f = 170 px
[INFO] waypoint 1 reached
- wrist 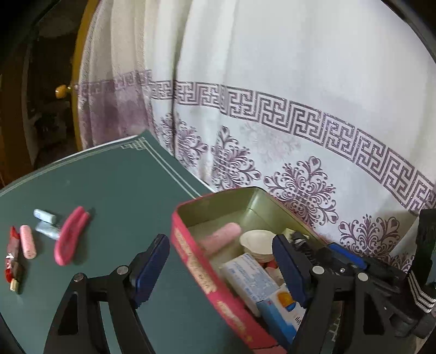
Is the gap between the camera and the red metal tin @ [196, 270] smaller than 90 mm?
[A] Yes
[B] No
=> B
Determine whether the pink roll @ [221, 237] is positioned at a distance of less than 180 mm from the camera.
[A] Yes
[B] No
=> B
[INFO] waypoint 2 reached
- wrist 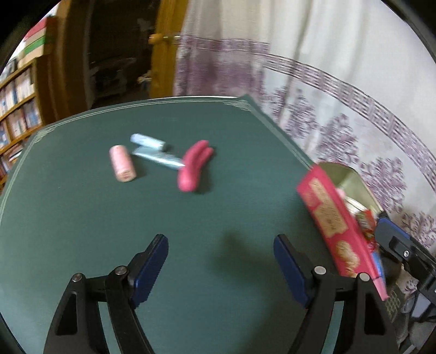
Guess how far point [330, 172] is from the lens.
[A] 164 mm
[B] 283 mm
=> B
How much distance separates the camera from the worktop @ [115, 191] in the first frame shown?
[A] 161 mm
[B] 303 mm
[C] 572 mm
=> B
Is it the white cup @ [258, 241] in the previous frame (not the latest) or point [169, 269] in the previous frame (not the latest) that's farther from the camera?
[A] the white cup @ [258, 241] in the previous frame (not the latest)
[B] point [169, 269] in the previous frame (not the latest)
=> A
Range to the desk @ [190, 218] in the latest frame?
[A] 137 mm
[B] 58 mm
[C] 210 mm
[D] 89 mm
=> C
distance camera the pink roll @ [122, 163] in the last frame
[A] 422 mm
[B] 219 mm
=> B
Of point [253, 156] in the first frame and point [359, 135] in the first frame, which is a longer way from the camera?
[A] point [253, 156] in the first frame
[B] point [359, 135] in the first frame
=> A
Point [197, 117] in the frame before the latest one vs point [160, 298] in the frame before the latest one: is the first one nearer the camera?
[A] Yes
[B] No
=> B
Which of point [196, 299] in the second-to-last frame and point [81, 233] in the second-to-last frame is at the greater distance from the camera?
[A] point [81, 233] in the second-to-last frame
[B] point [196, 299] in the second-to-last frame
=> A
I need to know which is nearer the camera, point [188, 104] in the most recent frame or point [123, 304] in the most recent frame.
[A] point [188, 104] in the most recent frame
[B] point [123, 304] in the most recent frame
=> B
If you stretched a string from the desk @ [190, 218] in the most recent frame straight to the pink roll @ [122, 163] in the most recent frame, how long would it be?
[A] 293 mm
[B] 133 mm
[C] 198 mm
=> B
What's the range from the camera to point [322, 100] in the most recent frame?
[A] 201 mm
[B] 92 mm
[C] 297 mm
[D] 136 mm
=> C
